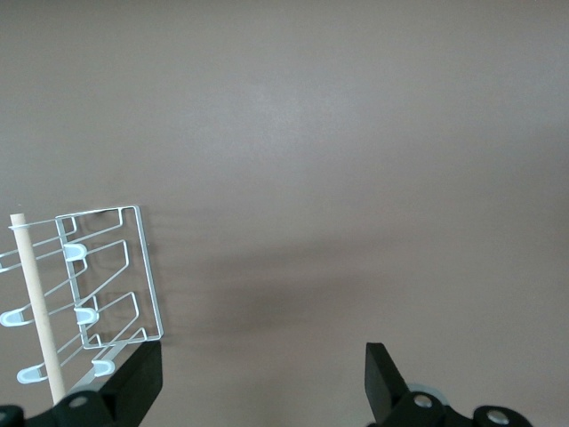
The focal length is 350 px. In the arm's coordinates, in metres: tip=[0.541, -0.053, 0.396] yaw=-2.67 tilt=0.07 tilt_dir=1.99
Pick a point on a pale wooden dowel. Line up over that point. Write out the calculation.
Pale wooden dowel: pixel (19, 220)
Spot straight below the gripper: (282, 216)
Offset right in the image ≈ -0.276 m
Offset up in the image ≈ 0.032 m
Image right, in the arm's axes = (cos(yaw), sin(yaw)) = (cos(-2.67), sin(-2.67)) = (-0.891, -0.454)
Image up, in the arm's axes = (-sin(yaw), cos(yaw)) = (0.454, -0.891)
Move = offset right × image right + offset up × image up = -0.276 × (-0.891, -0.454) + 0.032 × (0.454, -0.891) = (0.260, 0.097) m
New position = tip + move = (0.541, -0.053) + (0.260, 0.097) = (0.801, 0.044) m
Distance to move = √(0.260² + 0.097²) = 0.278 m
Lined up before moving (within 0.02 m)? 0.278 ≥ 0.02, so no
